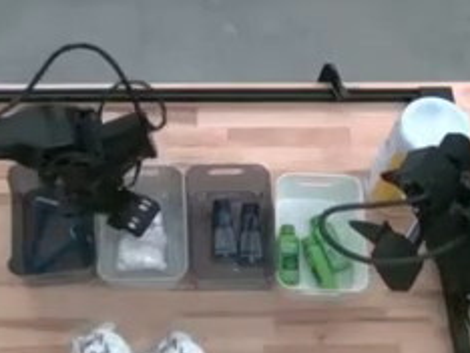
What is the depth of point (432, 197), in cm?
63.0
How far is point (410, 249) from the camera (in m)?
0.669
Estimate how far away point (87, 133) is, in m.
0.790
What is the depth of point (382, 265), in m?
0.663
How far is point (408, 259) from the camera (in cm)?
66.9
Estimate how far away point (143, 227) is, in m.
0.869
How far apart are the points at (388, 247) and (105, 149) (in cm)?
35.4
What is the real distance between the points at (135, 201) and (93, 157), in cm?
12.7
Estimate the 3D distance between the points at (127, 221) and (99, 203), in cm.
5.1
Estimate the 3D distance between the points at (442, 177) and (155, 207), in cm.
37.3
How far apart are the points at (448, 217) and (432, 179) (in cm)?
8.1
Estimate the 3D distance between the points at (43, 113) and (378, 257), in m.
0.408
